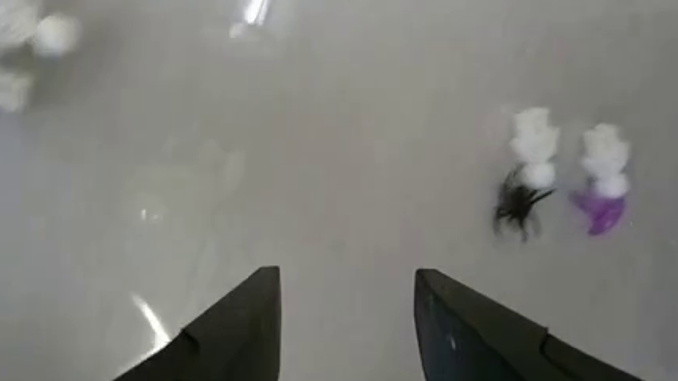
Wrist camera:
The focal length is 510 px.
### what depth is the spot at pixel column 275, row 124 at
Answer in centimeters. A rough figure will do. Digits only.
19

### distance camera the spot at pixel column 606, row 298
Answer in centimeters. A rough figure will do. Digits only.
28

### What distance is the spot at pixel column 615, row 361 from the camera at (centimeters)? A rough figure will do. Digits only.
30

